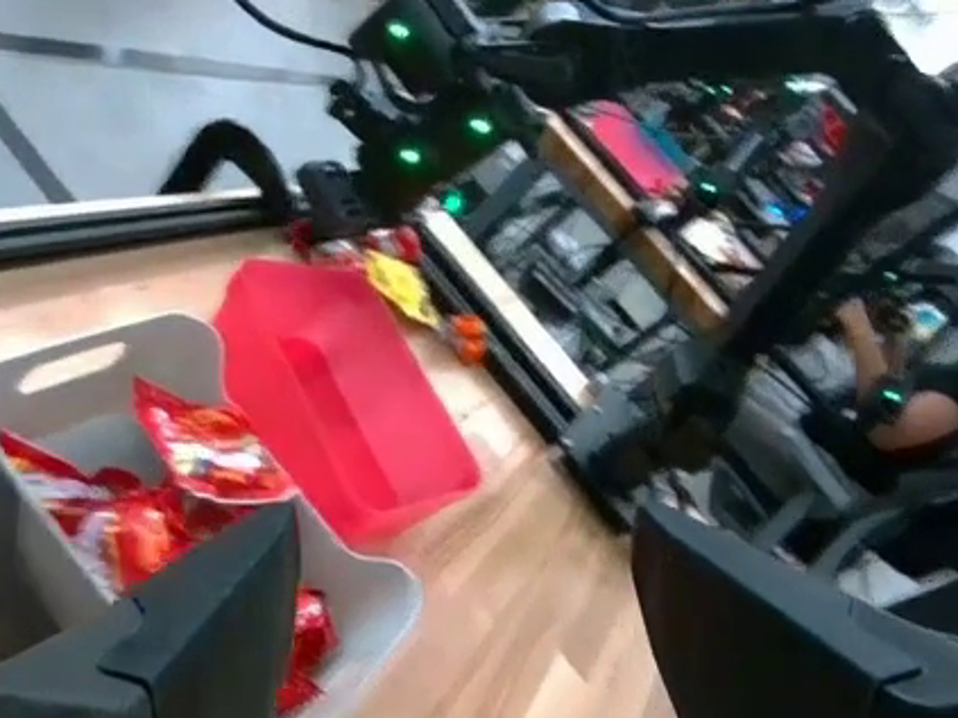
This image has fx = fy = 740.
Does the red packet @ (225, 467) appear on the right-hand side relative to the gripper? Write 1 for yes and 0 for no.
0

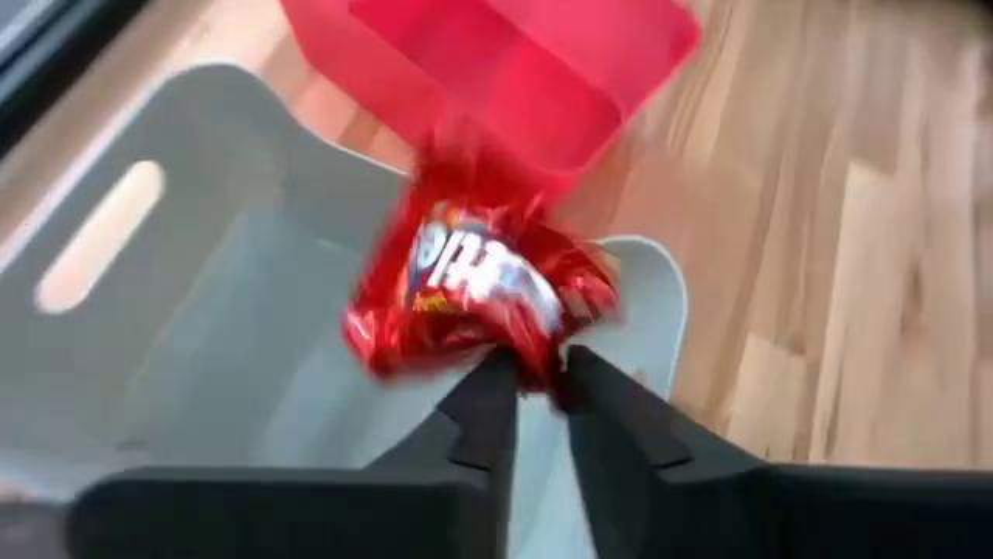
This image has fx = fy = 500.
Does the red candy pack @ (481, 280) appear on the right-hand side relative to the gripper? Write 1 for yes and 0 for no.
0

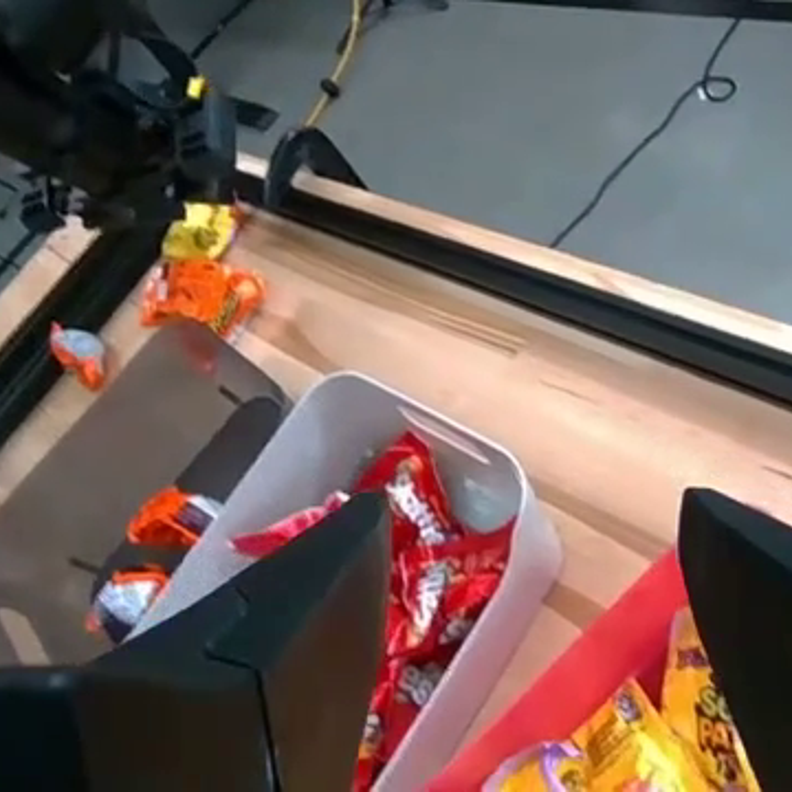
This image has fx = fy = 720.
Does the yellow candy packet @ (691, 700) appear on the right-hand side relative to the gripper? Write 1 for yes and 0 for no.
1

